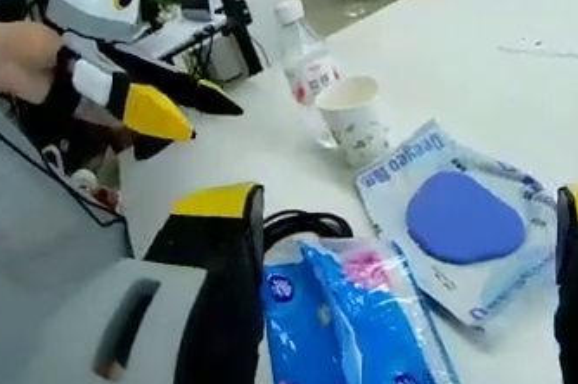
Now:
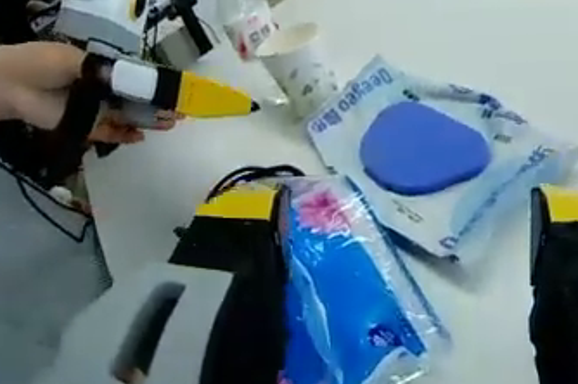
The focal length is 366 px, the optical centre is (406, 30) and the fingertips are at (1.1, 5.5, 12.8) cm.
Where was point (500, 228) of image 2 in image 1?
[525, 306]
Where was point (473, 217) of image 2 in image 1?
[502, 294]
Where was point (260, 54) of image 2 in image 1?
[319, 105]
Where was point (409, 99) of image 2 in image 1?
[457, 168]
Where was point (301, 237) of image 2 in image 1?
[345, 290]
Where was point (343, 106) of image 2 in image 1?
[393, 166]
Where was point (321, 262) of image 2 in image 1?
[360, 313]
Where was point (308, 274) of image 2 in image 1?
[349, 324]
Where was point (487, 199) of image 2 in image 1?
[516, 281]
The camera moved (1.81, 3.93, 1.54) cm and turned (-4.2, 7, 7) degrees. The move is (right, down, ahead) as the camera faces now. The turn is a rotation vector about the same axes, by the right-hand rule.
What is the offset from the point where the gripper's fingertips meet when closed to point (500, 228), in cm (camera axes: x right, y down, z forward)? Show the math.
In image 1: (525, 306)
Lens distortion: too large to triangulate
Depth by eye ≈ 18.3 cm
Right of the camera ≈ 5.4 cm
Down from the camera ≈ 11.4 cm
Offset = (right, down, depth) - fingertips = (5.4, 11.4, 18.3) - (1.1, 5.5, 12.8) = (4.3, 5.9, 5.5) cm
Would closing now pinch that exact spot? no
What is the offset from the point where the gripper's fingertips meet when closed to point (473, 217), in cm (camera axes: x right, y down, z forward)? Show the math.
In image 1: (502, 294)
Lens distortion: too large to triangulate
Depth by eye ≈ 17.9 cm
Right of the camera ≈ 3.7 cm
Down from the camera ≈ 10.2 cm
Offset = (right, down, depth) - fingertips = (3.7, 10.2, 17.9) - (1.1, 5.5, 12.8) = (2.6, 4.7, 5.1) cm
Would closing now pinch that exact spot? no
